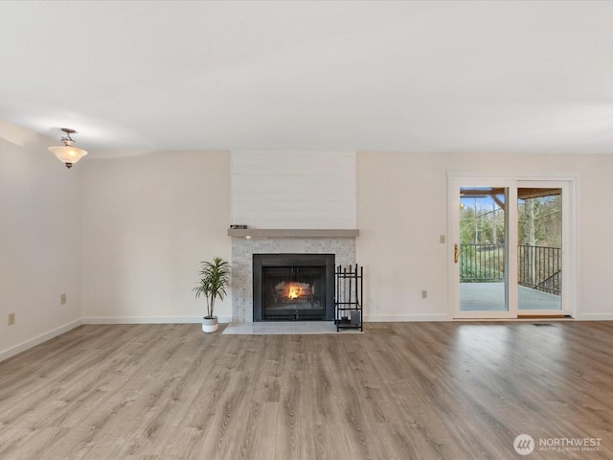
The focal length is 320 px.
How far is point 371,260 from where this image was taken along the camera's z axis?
4.61 metres

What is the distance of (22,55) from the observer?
2.02m

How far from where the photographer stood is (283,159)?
4562 millimetres

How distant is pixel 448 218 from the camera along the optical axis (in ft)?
15.3

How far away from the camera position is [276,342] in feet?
12.3

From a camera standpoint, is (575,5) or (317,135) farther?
(317,135)

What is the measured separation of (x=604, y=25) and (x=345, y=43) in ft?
4.66

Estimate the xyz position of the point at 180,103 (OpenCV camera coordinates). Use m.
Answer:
(-1.12, -1.12, 2.82)

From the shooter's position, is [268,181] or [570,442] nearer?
[570,442]

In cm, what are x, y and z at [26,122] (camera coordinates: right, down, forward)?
(-289, -111, 328)

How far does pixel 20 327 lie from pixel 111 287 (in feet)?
3.61

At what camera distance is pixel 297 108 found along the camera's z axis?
2.94 metres

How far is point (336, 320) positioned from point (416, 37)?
3413 millimetres

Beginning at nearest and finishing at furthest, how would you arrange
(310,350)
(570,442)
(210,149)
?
(570,442)
(310,350)
(210,149)

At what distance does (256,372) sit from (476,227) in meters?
3.74

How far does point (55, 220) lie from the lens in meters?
3.96

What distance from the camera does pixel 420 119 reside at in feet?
10.6

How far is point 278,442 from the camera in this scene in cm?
196

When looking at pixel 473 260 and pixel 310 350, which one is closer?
pixel 310 350

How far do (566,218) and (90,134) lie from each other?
6.56m

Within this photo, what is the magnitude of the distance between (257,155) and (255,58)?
2523 millimetres

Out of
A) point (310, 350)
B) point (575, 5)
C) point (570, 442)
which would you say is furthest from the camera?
point (310, 350)

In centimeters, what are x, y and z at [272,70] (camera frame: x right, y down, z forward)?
(-24, -111, 221)
